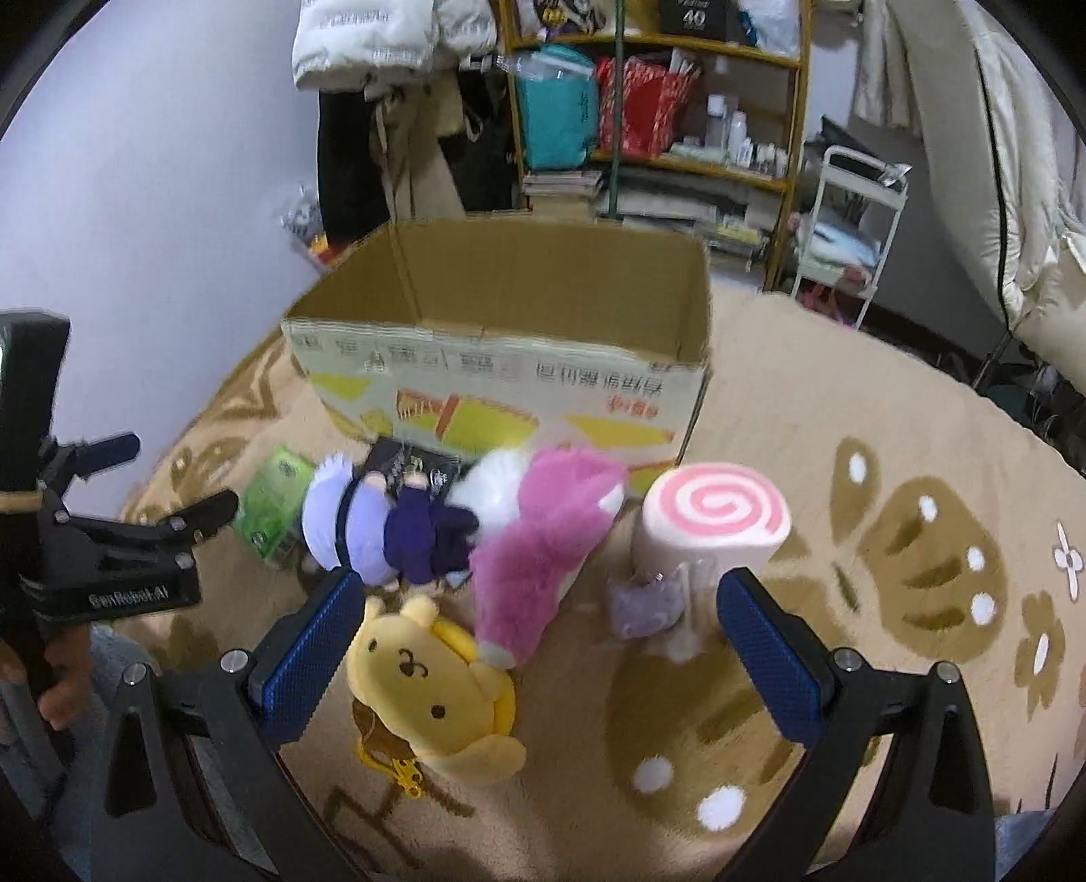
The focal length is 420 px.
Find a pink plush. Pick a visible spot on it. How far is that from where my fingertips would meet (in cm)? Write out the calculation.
Where the fingertips would meet: pixel (544, 565), depth ≈ 12.9 cm
Pink plush: pixel (571, 494), depth ≈ 18.6 cm
Ahead = object depth - fingertip depth = 18.6 - 12.9 = 5.7 cm
Right of the fingertips ≈ 1.2 cm
Down from the fingertips ≈ -1.7 cm
Straight-line distance = sqrt(ahead^2 + right^2 + down^2) = sqrt(5.7^2 + 1.2^2 + (-1.7)^2) = 6.1 cm
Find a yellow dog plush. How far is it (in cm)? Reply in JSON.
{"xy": [413, 665], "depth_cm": 16.3}
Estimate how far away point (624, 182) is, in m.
0.89
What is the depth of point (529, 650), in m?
0.16
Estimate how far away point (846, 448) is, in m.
0.26
